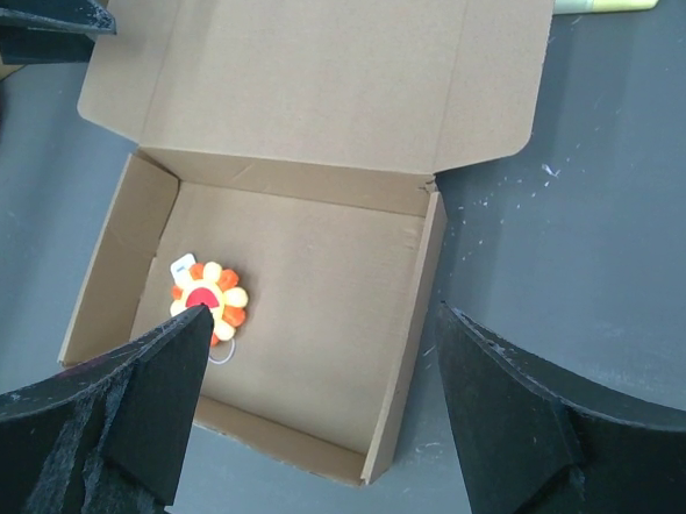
farther object (the surface at x=143, y=468 | the surface at x=274, y=498) - the surface at x=274, y=498
range to the surface at x=581, y=365 - 29.3 cm
estimated depth of the surface at x=254, y=295 - 37.5 cm
the surface at x=193, y=199 camera range - 42.0 cm
distance from the surface at x=143, y=468 to the surface at x=274, y=498 - 27.4 cm
depth of the surface at x=302, y=104 - 33.1 cm
